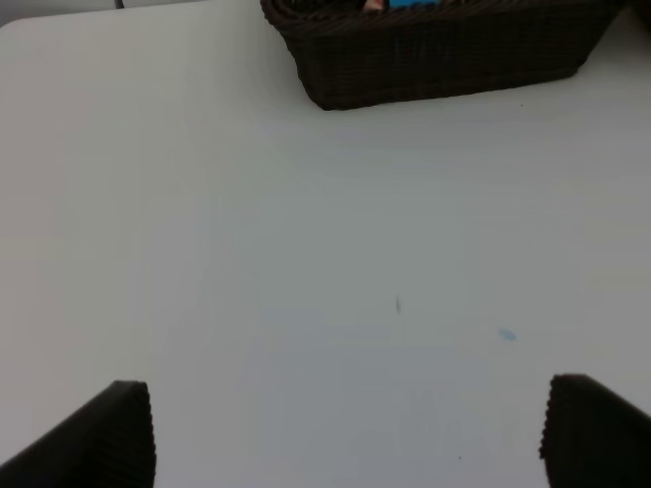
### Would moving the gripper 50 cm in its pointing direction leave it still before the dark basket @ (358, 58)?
no

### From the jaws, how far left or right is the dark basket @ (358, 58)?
Roughly 0.019 m to the right for the dark basket @ (358, 58).

